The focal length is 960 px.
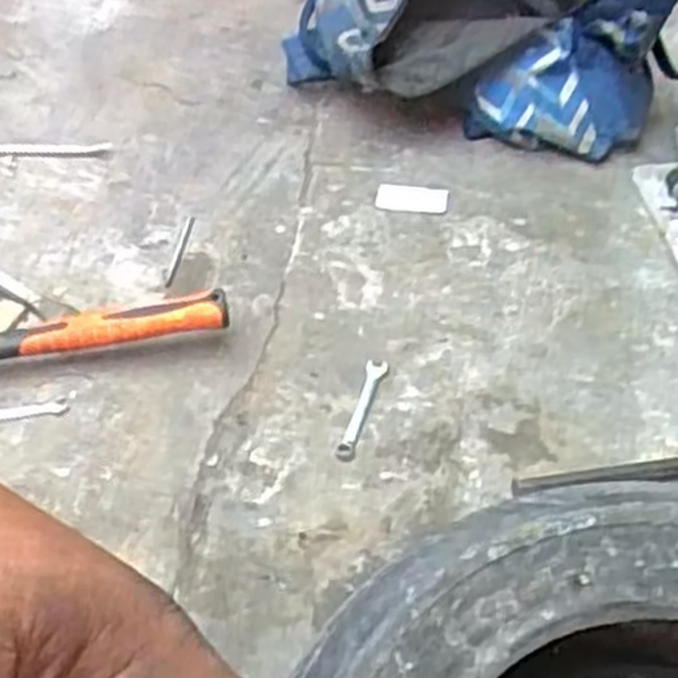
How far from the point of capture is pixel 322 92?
1.315 metres

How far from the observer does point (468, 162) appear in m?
1.254

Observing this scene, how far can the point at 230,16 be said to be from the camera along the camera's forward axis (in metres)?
1.495

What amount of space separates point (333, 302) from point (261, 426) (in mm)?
191

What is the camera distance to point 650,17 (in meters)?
1.207

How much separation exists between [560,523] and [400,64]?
0.794 meters

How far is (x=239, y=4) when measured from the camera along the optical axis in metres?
1.522

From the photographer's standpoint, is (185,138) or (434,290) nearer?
(434,290)

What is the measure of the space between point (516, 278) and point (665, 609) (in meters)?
0.520

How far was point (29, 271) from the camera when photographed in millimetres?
1045

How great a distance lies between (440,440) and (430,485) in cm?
5.1

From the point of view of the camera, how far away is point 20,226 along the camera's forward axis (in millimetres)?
1085

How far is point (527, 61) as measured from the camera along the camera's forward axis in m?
1.258

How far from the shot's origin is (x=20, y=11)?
4.793 feet

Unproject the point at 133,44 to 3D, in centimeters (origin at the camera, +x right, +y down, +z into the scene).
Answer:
(-30.7, -44.0, 142.7)

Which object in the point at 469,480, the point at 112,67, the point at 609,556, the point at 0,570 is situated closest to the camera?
the point at 0,570

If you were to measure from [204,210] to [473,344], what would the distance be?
359 millimetres

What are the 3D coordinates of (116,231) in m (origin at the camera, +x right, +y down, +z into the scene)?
(-0.253, -0.122, 1.093)

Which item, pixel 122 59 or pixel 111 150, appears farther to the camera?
pixel 122 59

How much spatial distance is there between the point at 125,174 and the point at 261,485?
18.94 inches

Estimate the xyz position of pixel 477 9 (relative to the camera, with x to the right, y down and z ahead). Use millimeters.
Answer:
(188, -446, 1290)

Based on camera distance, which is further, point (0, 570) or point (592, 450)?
point (592, 450)

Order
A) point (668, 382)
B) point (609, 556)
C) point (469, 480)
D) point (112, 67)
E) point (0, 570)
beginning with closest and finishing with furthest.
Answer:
point (0, 570)
point (609, 556)
point (469, 480)
point (668, 382)
point (112, 67)
